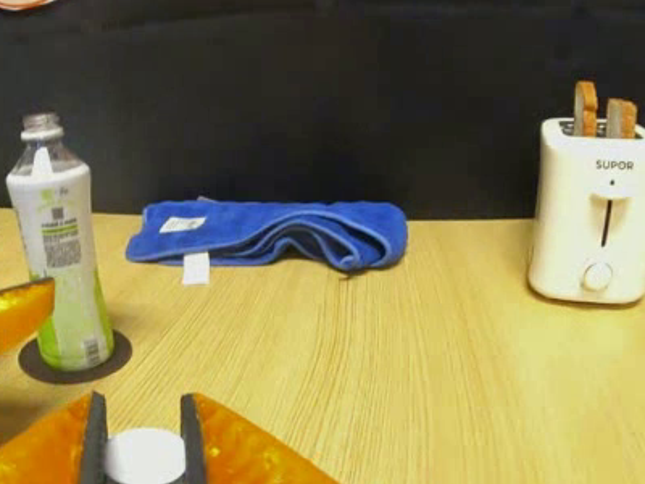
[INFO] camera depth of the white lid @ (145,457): 12 centimeters
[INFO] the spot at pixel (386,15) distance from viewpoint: 57 centimeters
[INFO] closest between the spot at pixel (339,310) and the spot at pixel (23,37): the spot at pixel (339,310)
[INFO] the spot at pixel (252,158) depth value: 70 centimeters
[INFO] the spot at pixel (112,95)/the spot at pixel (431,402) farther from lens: the spot at pixel (112,95)
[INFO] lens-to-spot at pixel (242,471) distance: 12 centimeters
